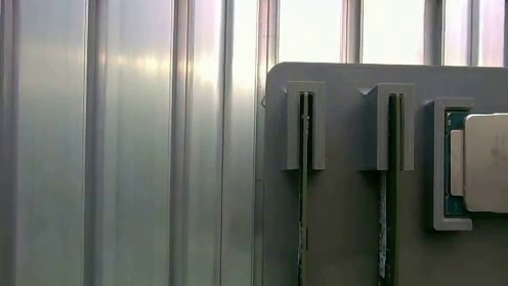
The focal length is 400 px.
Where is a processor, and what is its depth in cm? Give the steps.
Location: (507, 163)
Opposite edges: (502, 214), (504, 114)
Span in the image = √((504 - 502)² + (214 - 114)²) = 100 px
Physical span ≈ 4.3 cm
Distance = focal length · physical span / span in the image = 400 · 4.3 / 100 = 17.2 cm
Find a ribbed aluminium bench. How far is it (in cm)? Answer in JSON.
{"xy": [114, 190], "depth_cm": 18.8}
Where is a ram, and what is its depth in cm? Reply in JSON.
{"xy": [304, 230], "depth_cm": 16.7}
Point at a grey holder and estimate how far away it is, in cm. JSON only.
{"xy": [348, 272], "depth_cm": 18.5}
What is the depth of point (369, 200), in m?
0.185
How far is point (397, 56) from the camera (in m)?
0.192
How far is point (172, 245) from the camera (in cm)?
19.1
